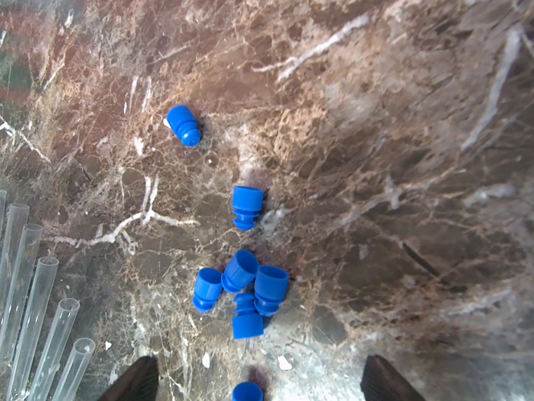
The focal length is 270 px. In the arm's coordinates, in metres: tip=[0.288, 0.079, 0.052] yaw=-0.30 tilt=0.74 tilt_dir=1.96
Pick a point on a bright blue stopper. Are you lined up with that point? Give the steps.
Bright blue stopper: pixel (246, 394)
Where the gripper would land if lowered vertically: (301, 333)
Offset right in the picture ≈ -0.026 m
Offset up in the picture ≈ -0.030 m
Picture right, in the arm's axes = (cos(yaw), sin(yaw)) = (cos(-0.30), sin(-0.30)) = (0.955, -0.296)
Picture up, in the arm's axes = (-sin(yaw), cos(yaw)) = (0.296, 0.955)
Move = offset right * picture right + offset up * picture up = -0.026 * (0.955, -0.296) + (-0.030) * (0.296, 0.955) = (-0.034, -0.021) m
Target = tip + move = (0.288, 0.079) + (-0.034, -0.021) = (0.254, 0.058) m
Distance to move = sqrt((-0.034)^2 + (-0.021)^2) = 0.040 m
Lined up (within 0.02 m)? 0.040 >= 0.02, so no
